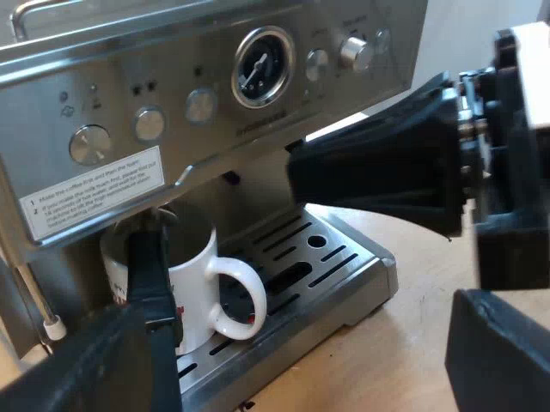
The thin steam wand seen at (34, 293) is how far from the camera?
approx. 14 in
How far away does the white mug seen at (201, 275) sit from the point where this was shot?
approx. 14 in
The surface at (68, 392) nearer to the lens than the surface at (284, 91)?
yes
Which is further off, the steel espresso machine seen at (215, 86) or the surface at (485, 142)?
the steel espresso machine seen at (215, 86)
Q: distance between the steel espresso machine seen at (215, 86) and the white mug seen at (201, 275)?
approx. 6 in
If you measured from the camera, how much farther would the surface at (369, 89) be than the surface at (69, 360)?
approx. 11 in
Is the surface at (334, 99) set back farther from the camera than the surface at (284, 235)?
no
